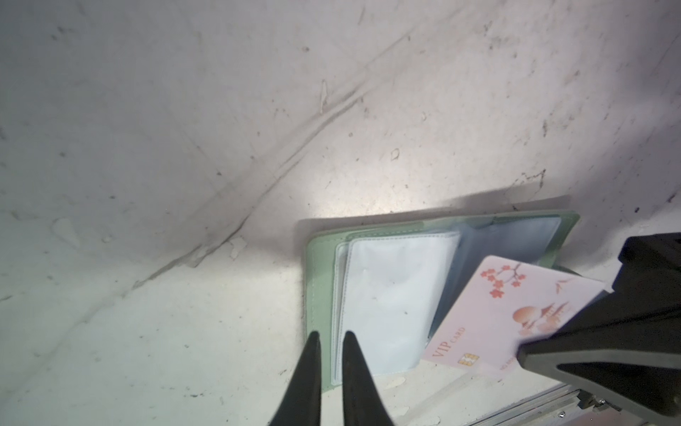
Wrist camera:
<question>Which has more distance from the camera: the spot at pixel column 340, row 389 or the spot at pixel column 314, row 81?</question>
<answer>the spot at pixel column 340, row 389</answer>
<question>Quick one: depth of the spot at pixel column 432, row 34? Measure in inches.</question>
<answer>roughly 3.4 inches</answer>
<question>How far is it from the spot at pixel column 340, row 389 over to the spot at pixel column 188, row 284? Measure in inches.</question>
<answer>roughly 5.1 inches</answer>
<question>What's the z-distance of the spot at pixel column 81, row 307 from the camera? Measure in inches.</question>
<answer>roughly 3.8 inches</answer>
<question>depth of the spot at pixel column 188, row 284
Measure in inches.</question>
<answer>roughly 4.1 inches</answer>
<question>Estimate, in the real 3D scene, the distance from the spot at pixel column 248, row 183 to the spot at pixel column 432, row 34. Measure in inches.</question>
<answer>roughly 3.3 inches</answer>
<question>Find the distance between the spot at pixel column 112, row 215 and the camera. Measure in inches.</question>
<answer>roughly 3.4 inches</answer>
